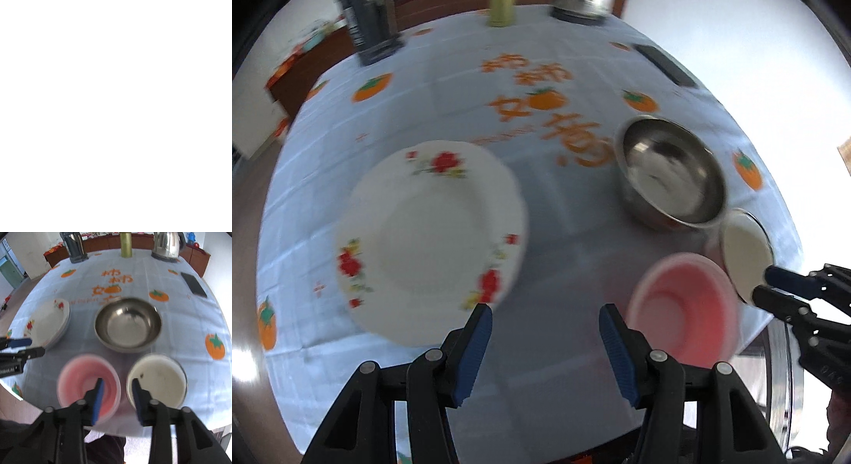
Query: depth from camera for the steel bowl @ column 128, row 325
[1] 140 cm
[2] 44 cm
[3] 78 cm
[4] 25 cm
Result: [4]
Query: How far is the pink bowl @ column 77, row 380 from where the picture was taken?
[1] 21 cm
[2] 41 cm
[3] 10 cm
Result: [1]
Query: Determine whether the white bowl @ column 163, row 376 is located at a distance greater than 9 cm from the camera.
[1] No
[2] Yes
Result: [2]
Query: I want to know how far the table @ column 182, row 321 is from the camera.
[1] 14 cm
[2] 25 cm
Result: [2]
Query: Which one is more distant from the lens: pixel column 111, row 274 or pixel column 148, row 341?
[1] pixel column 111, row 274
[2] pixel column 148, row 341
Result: [1]
